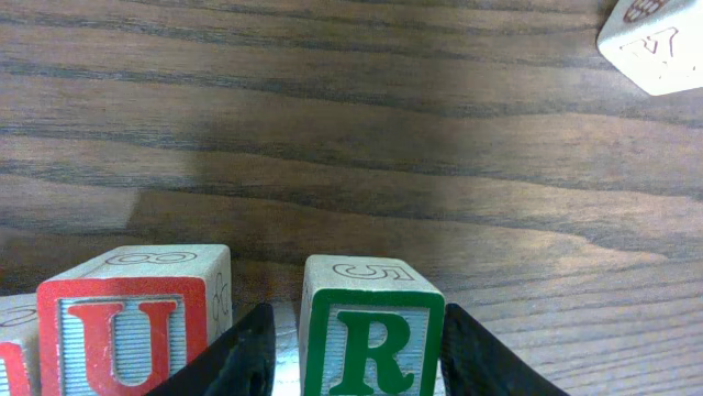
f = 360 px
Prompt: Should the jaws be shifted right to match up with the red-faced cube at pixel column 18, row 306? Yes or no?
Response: No

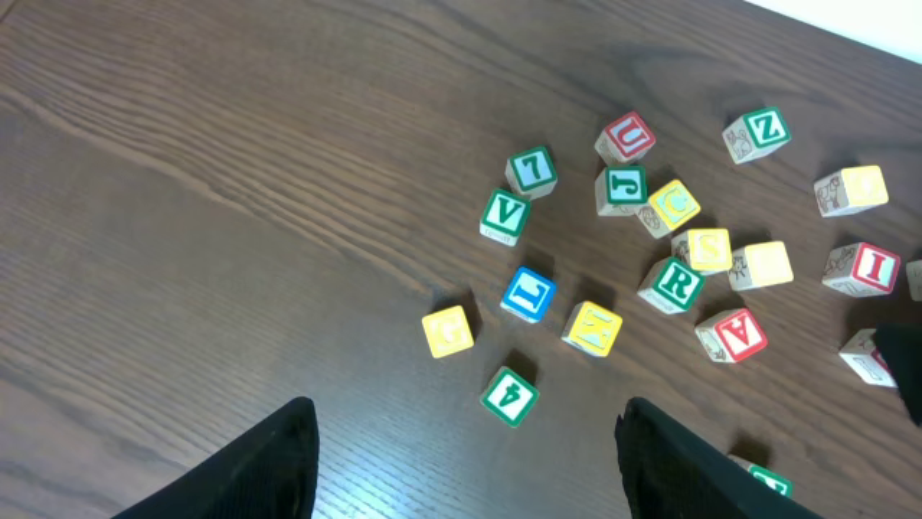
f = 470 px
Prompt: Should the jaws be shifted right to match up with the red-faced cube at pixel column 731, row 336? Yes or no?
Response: Yes

